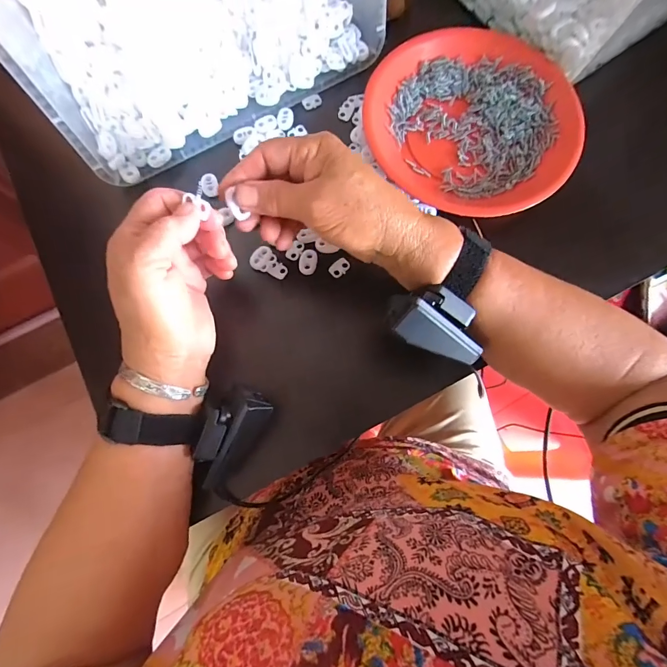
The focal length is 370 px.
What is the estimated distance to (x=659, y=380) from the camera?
0.25m

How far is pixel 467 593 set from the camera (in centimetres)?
18.9

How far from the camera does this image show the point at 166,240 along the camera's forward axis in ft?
0.71

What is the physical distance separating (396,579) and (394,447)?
19.5cm

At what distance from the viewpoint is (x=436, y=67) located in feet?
1.18

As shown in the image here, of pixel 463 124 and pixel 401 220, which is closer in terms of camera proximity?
pixel 401 220

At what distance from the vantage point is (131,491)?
23.4 cm

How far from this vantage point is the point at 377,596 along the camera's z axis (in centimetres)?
20.0

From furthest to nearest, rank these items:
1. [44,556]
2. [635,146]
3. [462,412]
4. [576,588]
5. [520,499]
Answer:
[462,412] > [635,146] > [520,499] > [44,556] > [576,588]

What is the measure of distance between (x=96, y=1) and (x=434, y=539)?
49.0 cm

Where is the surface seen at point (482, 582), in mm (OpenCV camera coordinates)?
(75, 125, 188)

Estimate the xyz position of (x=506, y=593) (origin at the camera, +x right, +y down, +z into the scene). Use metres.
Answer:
(0.082, 0.124, 0.178)

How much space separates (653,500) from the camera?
0.20m

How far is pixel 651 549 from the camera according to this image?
0.20 m

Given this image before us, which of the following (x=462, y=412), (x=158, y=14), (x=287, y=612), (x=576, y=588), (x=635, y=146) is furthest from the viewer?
(x=462, y=412)

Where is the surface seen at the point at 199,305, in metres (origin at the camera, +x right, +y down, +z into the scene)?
(-0.099, -0.021, 0.275)

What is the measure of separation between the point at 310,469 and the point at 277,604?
6.95 inches

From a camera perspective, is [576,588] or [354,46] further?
[354,46]

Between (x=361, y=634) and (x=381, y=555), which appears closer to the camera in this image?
(x=361, y=634)

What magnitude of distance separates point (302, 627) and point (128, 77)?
43.2 centimetres

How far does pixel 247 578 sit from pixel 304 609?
6.1cm

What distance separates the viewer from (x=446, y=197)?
0.34 m

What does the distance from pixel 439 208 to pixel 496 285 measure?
11.1 centimetres
